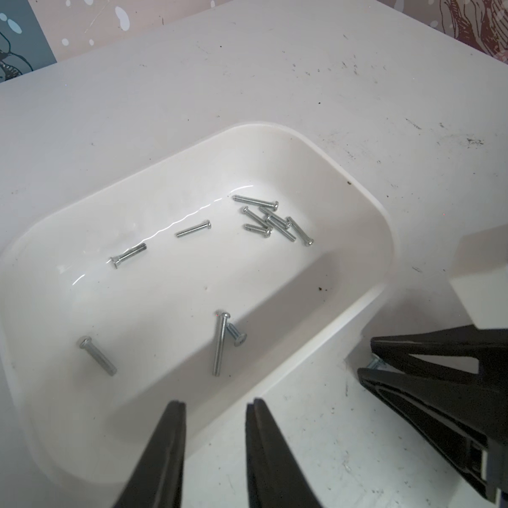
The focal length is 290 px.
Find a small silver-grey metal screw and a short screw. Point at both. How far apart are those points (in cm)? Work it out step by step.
Small silver-grey metal screw: at (205, 225), depth: about 26.6 cm
Short screw: at (302, 233), depth: about 26.3 cm
Difference across the image: about 8.9 cm
Depth difference = 26.6 - 26.3 = 0.3 cm
Straight-line distance = sqrt(difference across the image^2 + depth difference^2) = sqrt(8.9^2 + 0.3^2) = 8.9 cm
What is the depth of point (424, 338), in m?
0.192
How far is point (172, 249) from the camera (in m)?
0.257
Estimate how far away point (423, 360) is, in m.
0.204
